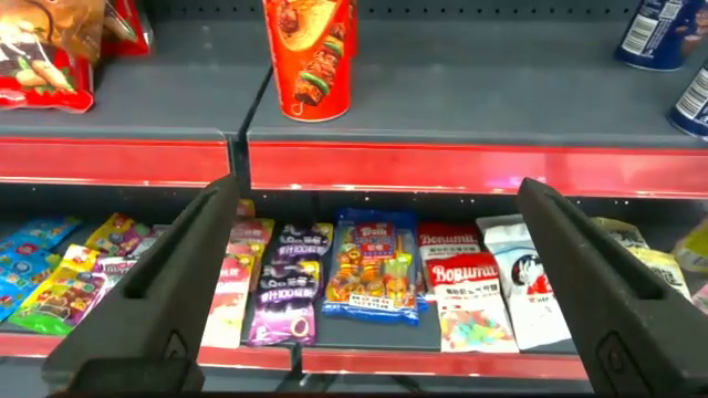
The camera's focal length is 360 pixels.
### What distance is the spot at pixel (489,94) from the camera at? Use inches. No need to be exact. Spell it out.
Fourteen inches

### Can you estimate how far the spot at pixel (25,290) is from the spot at pixel (350,271)? Use inches. No need to be exact. Spell it out.
Twenty-six inches

### Compute the depth of the spot at pixel (539,294) in camera coordinates. Use inches. No need to be exact. Spell it out.
Twenty-four inches

